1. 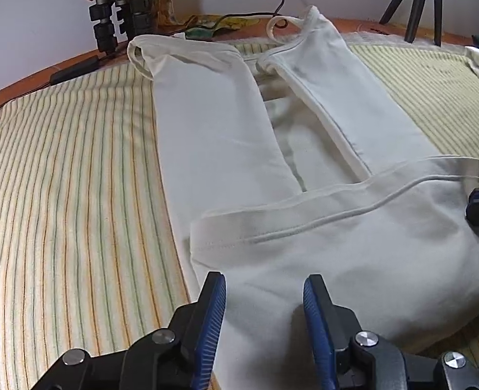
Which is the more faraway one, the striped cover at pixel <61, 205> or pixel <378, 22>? Pixel <378, 22>, by depth.
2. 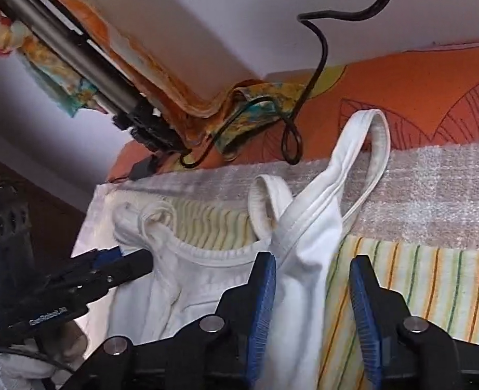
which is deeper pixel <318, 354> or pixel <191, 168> Pixel <191, 168> is deeper.
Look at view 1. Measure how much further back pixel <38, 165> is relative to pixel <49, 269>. By about 6 centimetres.
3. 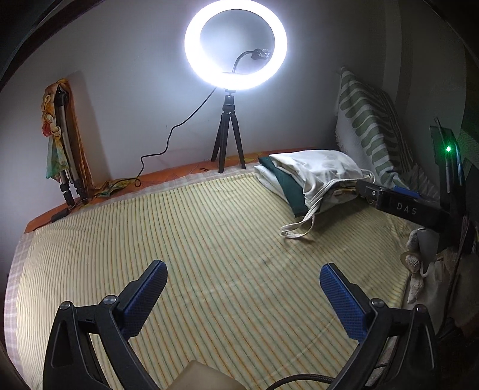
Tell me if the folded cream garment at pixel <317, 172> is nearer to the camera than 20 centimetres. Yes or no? No
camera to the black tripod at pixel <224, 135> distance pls The depth is 47 centimetres.
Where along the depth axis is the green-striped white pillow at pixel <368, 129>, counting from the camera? 60 centimetres or so.
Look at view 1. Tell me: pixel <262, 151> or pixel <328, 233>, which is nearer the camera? Pixel <328, 233>.
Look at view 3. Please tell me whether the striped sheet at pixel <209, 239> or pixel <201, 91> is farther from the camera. Farther: pixel <201, 91>
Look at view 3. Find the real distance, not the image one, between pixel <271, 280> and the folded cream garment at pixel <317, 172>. Estimated: 25 centimetres.
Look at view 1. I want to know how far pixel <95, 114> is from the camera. Around 26 centimetres.
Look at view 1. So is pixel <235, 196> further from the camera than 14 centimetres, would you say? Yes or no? Yes
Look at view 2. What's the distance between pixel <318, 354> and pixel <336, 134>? Looks like 13 centimetres.
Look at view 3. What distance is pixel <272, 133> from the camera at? Around 63 centimetres.
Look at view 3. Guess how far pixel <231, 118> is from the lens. That's 46 centimetres.
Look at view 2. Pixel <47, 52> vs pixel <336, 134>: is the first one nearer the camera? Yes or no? No
